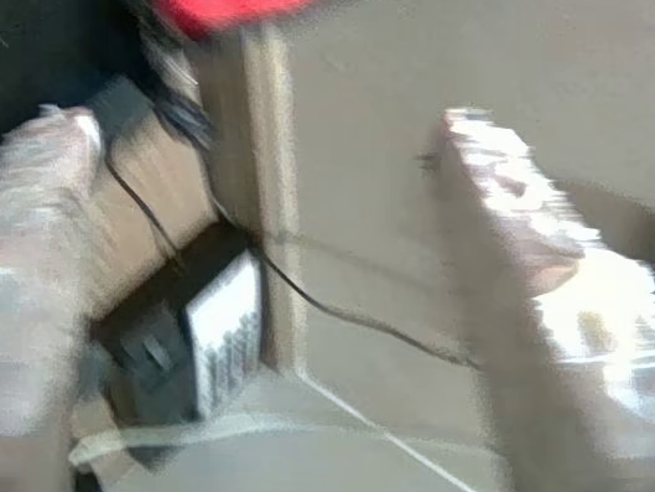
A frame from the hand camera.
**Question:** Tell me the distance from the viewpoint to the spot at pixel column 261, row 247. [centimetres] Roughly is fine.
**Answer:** 71

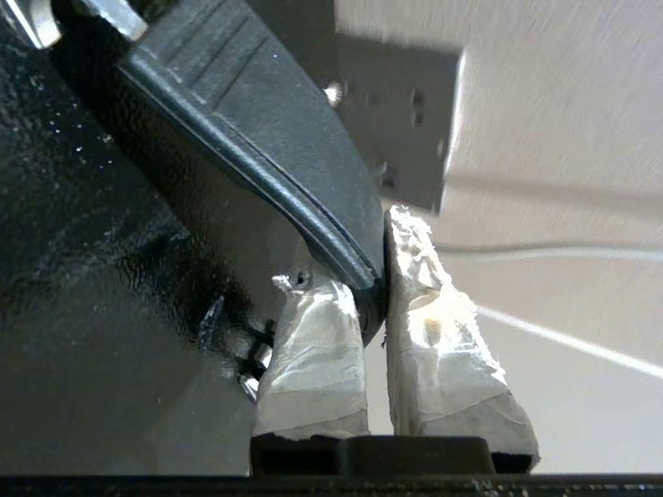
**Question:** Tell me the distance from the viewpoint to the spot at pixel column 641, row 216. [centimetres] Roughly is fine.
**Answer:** 33

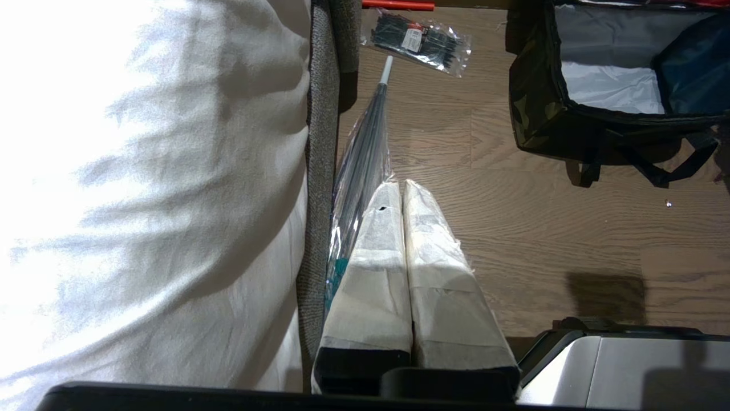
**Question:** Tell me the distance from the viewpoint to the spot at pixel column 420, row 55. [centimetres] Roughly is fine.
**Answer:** 78

